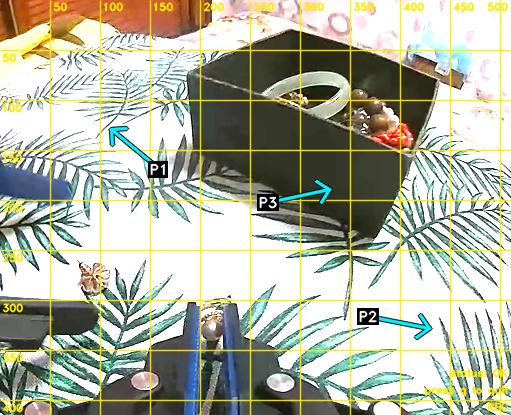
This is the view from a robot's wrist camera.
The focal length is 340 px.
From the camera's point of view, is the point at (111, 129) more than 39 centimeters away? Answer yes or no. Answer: No.
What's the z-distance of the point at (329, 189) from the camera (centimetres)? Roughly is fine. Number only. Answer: 18
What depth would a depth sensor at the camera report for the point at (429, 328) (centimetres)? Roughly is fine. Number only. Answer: 14
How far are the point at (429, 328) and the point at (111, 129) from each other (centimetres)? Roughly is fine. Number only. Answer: 25
